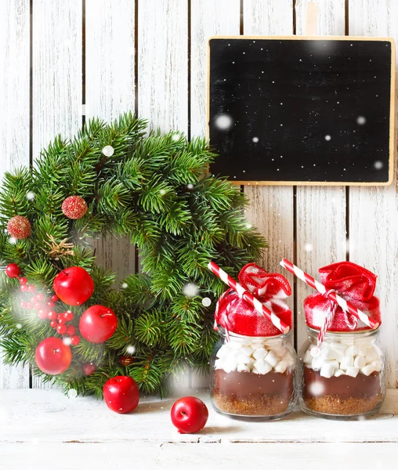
1. Quick one: depth of the hot chocolate mix jar @ column 342, row 348 (m)? Digits only.
0.701
2. Estimate the camera's range to the red bauble @ column 74, row 286. (in m) Digits only.
0.687
3. Tell me the distance between the mason jar @ column 253, row 376 and the red and white striped straw @ column 329, row 294. (in m) Digits only.
0.099
4. i need the depth for the red and white striped straw @ column 329, row 294
(in m) Digits only.
0.702
5. ok so the mason jar @ column 253, row 376 and the surface at column 374, row 123, which one is further away from the camera in this shot
surface at column 374, row 123
